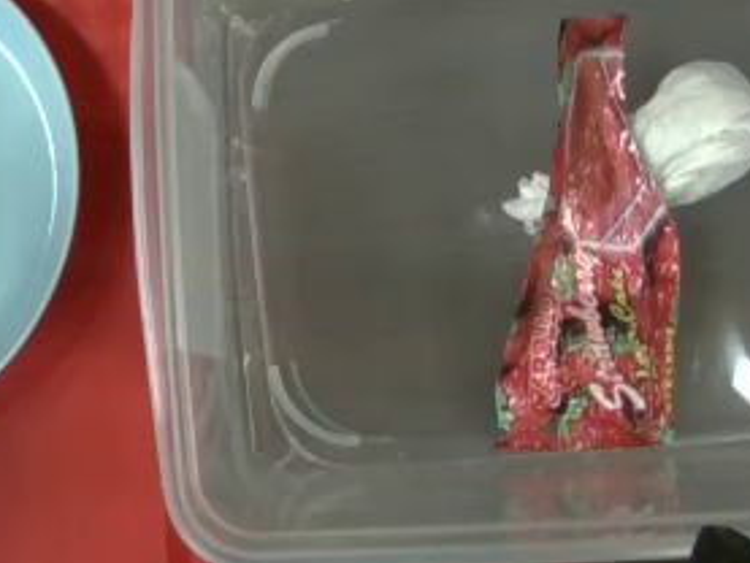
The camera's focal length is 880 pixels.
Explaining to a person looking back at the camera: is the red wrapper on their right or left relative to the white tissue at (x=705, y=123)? Right
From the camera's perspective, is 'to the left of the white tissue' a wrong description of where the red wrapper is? No
